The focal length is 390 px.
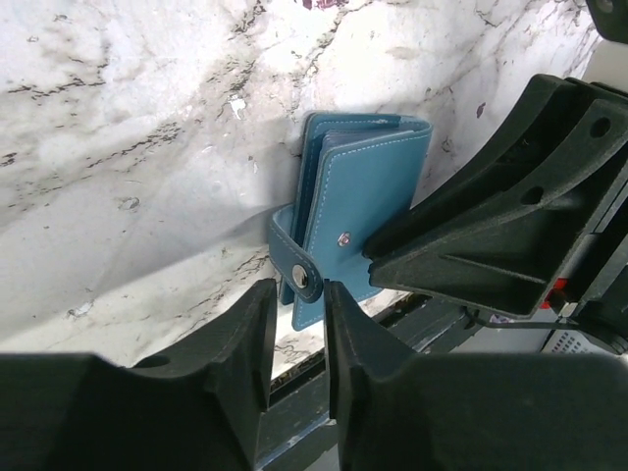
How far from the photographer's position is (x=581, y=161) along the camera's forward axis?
14.6 centimetres

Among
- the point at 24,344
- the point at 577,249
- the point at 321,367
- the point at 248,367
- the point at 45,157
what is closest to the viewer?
the point at 248,367

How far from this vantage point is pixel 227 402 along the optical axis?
6.8cm

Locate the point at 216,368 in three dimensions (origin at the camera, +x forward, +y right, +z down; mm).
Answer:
(65, -17, 22)

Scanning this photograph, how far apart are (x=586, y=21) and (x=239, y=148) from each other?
282mm

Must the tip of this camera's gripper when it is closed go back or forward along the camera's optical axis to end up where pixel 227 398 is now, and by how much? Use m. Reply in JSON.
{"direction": "back", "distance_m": 0.081}

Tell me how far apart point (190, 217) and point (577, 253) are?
0.17 meters

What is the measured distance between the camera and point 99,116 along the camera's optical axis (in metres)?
0.12

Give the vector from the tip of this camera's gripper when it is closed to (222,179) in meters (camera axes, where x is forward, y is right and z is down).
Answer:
(0.004, -0.031, -0.043)

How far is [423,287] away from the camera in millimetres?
193

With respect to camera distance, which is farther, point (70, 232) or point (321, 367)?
point (321, 367)

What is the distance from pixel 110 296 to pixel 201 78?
8.9 cm

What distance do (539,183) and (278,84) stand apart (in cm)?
11.4

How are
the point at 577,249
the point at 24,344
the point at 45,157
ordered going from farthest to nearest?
the point at 577,249 → the point at 24,344 → the point at 45,157

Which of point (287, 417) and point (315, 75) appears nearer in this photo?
point (315, 75)

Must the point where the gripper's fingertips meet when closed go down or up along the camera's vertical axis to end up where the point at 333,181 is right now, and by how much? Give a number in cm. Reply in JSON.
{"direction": "up", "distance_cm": 4.4}

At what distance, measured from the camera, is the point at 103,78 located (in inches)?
4.40

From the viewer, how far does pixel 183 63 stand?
0.404 feet

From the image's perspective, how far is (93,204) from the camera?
0.13 m

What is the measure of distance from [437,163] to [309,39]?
0.13 meters

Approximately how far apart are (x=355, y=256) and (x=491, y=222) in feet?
0.23

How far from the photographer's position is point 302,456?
1.095ft

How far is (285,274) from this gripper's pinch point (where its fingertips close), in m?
0.03

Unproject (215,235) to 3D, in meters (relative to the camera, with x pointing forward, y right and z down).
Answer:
(0.165, -0.044, -0.002)

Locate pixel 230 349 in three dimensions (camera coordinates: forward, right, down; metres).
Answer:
(0.079, -0.018, 0.023)

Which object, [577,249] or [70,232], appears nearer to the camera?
[70,232]

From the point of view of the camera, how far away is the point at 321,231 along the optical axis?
0.18 m
